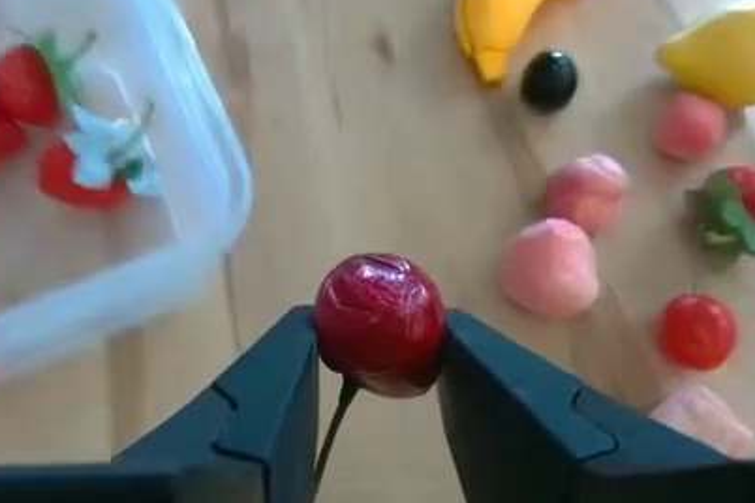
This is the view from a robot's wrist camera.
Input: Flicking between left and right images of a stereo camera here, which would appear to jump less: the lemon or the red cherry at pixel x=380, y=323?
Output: the lemon
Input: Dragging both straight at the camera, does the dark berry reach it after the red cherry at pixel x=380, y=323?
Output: yes
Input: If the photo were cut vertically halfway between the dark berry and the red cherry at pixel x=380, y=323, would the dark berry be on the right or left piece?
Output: right
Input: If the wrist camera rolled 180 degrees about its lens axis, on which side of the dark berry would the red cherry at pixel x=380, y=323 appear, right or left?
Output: right
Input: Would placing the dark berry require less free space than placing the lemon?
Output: yes
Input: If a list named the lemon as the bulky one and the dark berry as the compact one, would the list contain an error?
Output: no
